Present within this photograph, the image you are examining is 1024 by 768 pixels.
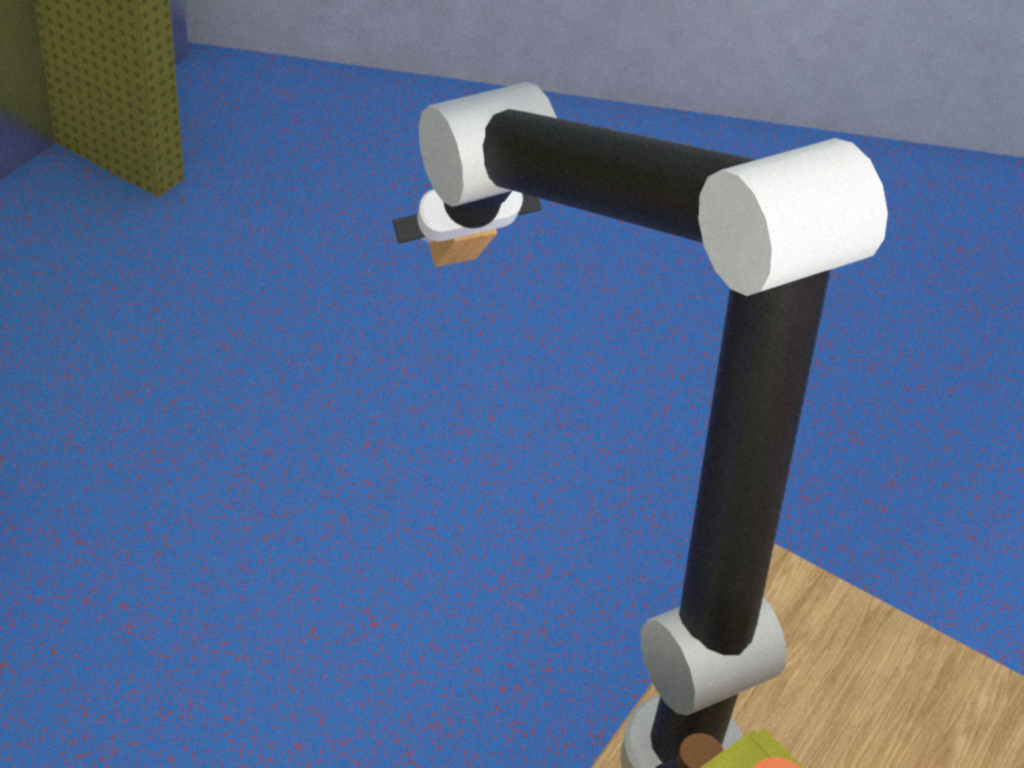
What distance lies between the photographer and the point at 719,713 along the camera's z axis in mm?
1213

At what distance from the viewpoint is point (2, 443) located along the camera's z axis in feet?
8.867

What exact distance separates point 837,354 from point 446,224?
72.17 inches

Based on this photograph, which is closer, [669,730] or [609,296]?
[669,730]

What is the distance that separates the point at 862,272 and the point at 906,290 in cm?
9.3

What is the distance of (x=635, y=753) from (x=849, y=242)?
0.524 m

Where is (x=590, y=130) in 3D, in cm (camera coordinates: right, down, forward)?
(5.2, -16.9, 107.2)

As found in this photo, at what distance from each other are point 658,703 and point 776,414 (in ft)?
1.129

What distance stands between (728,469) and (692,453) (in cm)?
177.9

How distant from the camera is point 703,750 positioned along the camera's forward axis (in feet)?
3.558

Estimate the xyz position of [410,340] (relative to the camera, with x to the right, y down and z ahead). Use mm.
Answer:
(-186, -80, 2954)

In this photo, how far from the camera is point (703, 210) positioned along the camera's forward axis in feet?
3.117

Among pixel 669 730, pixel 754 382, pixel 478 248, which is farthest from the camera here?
pixel 478 248

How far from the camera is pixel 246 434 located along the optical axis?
276.1 cm

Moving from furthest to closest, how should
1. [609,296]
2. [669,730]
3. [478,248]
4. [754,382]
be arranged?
[609,296], [478,248], [669,730], [754,382]

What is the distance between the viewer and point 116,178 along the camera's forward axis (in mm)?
3208

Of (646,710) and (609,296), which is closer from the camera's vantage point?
(646,710)

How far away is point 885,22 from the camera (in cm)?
331.1

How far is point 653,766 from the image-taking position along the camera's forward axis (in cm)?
127.0

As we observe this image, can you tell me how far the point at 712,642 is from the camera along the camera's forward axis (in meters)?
1.151

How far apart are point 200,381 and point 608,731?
971 millimetres

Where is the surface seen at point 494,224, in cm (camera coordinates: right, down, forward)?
(-1.5, -13.2, 133.5)
